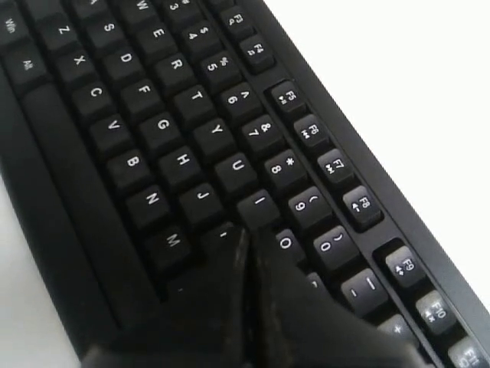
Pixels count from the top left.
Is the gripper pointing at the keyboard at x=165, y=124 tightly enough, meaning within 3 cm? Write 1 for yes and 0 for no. 0
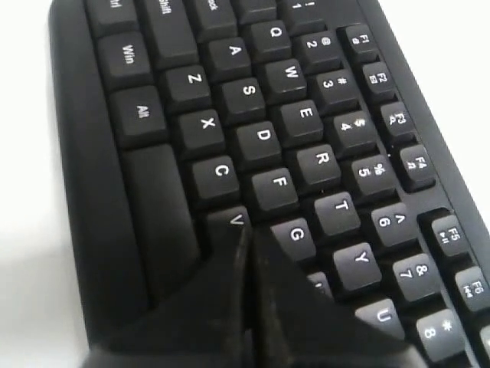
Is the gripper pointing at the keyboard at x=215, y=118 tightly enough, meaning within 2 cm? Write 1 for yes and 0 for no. 0
